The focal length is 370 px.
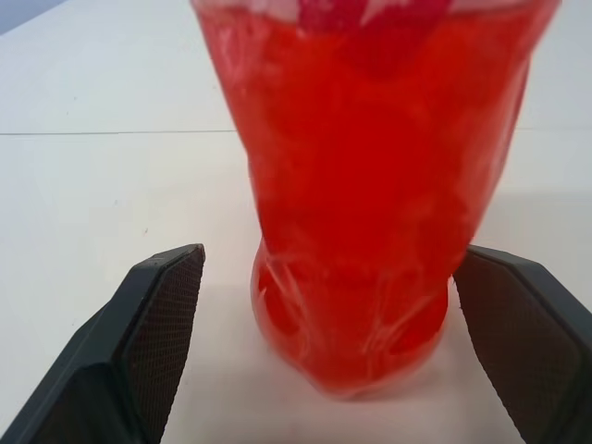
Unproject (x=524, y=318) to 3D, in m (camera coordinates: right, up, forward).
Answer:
(0.044, -0.018, 0.069)

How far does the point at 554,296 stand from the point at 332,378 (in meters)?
0.051

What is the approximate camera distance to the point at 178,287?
0.081 m

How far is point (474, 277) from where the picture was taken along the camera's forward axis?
0.275 ft

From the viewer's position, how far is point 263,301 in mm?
101

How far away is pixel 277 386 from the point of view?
10.1 centimetres

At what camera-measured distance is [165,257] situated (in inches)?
3.31

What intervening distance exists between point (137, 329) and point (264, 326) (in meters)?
0.046

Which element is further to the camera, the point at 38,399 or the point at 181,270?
the point at 181,270

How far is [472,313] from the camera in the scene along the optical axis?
84 millimetres

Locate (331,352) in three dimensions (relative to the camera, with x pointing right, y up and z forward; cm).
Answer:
(0.8, -3.0, 8.4)

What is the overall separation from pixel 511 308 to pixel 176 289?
0.070 metres

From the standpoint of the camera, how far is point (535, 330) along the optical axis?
0.066 meters

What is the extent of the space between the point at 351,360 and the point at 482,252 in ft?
0.130

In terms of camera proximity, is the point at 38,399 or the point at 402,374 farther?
the point at 402,374

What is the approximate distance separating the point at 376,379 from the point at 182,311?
50 mm

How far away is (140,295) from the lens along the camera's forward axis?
0.223 feet

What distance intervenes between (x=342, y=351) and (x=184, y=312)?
38mm

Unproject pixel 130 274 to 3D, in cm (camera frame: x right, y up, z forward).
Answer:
(-3.4, -1.0, 7.4)

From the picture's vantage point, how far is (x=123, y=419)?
0.062 meters
